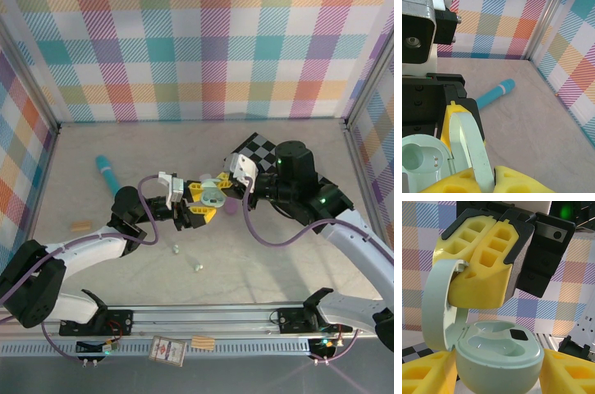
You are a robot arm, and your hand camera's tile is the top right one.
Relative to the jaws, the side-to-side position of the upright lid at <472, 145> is 0.7cm to the left.
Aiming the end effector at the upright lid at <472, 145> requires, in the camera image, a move up.
